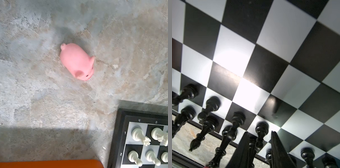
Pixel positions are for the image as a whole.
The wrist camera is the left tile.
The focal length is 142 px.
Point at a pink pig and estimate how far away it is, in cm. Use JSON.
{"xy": [77, 60], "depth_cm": 16.4}
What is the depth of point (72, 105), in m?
0.197
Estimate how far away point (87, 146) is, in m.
0.214
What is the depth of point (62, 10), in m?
0.173
